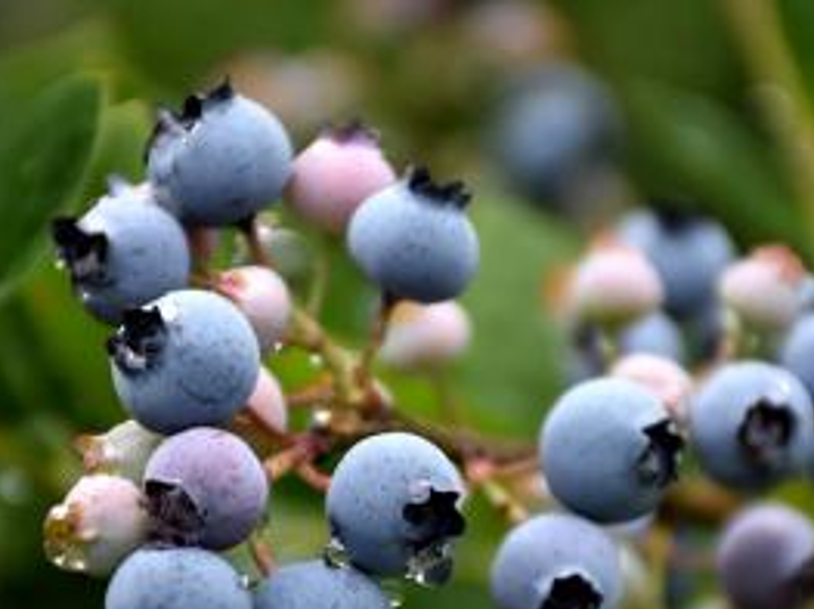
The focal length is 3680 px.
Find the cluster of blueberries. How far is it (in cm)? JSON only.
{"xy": [419, 480], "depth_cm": 35.5}
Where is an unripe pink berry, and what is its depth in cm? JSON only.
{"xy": [338, 177], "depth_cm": 39.4}
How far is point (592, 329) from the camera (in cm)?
44.1
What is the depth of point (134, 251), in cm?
36.7
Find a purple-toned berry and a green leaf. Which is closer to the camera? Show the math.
Purple-toned berry: pixel (205, 489), depth ≈ 35.1 cm
Green leaf: pixel (4, 199), depth ≈ 42.5 cm
Compare the depths: 35.1 < 42.5
Answer: purple-toned berry
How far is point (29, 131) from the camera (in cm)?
42.1
